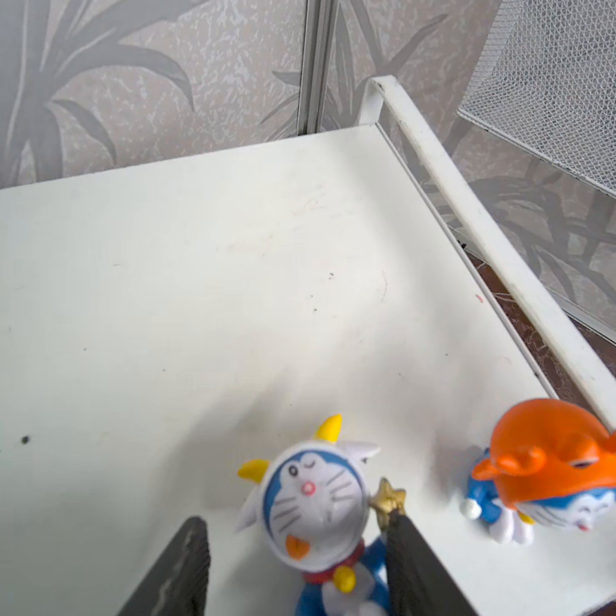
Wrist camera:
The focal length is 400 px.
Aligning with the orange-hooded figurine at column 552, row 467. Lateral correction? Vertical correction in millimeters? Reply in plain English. Slide 56 millimeters right and 20 millimeters up.
